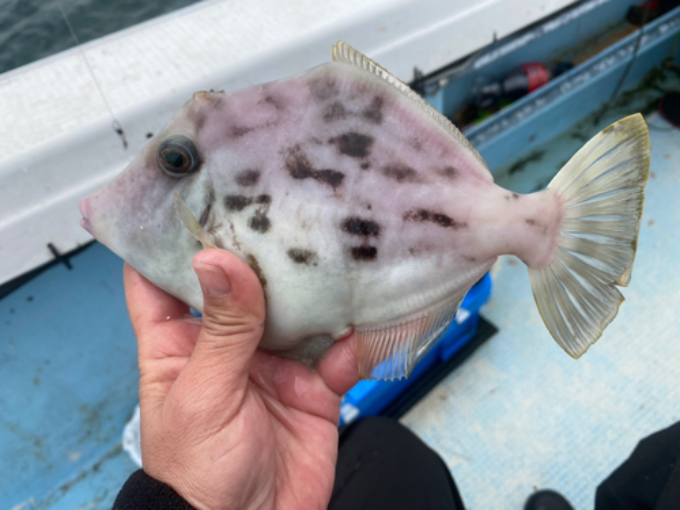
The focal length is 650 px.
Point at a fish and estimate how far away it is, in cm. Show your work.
Position in the image: (370, 212)
Edges: (85, 200), (635, 241)
Apparent size = √((635 - 85)² + (241 - 200)²) = 552 px
Actual size ≈ 23.5 cm
Depth = focal length · actual size / apparent size = 650 · 23.5 / 552 = 27.7 cm
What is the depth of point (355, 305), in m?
0.290
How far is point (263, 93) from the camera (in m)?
0.279
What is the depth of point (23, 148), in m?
0.364
